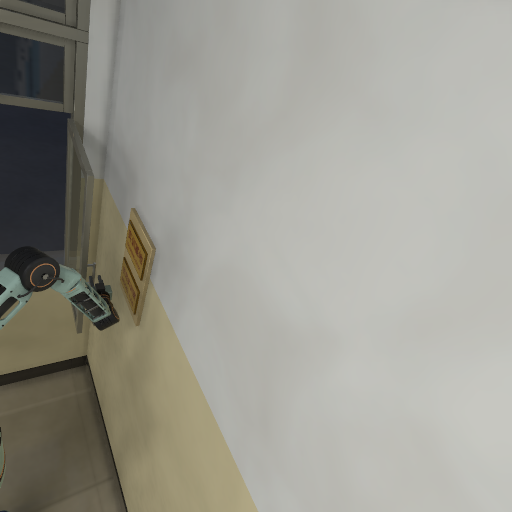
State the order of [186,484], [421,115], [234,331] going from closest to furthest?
[421,115], [234,331], [186,484]

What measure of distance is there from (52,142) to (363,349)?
5527 mm

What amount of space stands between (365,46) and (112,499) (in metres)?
2.457

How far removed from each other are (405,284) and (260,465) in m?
0.578

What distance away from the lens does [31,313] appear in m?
2.012

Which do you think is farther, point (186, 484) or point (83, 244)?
point (83, 244)

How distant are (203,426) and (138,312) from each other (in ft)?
1.800

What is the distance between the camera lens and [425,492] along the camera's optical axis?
473 mm

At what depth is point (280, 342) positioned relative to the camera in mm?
699

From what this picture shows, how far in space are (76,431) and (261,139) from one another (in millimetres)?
2312

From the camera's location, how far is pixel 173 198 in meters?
1.058

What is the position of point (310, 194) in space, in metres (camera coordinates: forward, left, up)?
(0.598, -0.093, 0.105)

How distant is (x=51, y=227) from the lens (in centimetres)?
356.2

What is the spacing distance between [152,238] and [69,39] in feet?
2.665

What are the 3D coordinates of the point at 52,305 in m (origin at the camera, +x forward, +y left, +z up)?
(2.051, 1.189, -0.289)

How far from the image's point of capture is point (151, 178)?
1.190 meters

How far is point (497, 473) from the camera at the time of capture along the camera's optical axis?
1.310 ft

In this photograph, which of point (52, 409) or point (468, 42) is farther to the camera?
point (52, 409)

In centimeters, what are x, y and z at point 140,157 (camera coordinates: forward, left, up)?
(125.9, 41.4, 35.3)

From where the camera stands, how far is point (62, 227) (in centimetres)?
361.6

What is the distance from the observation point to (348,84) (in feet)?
1.696

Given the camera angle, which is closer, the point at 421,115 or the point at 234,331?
the point at 421,115

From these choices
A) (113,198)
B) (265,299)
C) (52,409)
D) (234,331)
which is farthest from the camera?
(52,409)
